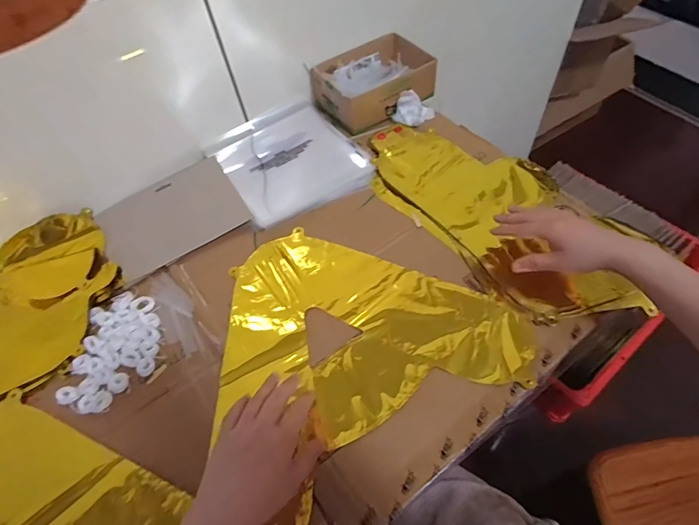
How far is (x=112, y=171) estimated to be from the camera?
625 millimetres

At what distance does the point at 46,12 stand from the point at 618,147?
2077mm

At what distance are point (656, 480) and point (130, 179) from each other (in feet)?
3.138

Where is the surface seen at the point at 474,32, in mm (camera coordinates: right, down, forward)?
(380, -697, 1257)

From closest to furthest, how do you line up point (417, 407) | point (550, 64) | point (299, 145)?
point (417, 407) < point (299, 145) < point (550, 64)

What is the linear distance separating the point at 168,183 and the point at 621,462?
87.5 cm

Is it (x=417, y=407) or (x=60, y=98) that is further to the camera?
(x=60, y=98)

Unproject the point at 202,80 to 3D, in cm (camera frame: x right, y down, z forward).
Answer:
(-22.3, -27.5, 62.5)

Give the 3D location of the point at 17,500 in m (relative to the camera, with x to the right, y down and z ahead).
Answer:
(-0.348, 0.250, 0.433)

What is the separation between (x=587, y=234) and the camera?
0.448 metres

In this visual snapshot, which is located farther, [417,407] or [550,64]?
[550,64]

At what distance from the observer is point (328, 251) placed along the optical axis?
0.566 m

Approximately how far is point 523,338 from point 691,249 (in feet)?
2.039

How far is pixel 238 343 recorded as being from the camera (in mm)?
501

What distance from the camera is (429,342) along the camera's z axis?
489 millimetres

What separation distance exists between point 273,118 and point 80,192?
32.1cm

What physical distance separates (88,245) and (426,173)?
1.701 feet

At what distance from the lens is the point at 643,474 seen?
2.187 ft

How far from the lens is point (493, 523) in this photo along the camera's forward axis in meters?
0.542

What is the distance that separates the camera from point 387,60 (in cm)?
77.0

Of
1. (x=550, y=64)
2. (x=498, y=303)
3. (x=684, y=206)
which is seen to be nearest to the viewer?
(x=498, y=303)

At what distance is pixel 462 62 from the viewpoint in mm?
1316

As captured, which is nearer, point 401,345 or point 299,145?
point 401,345
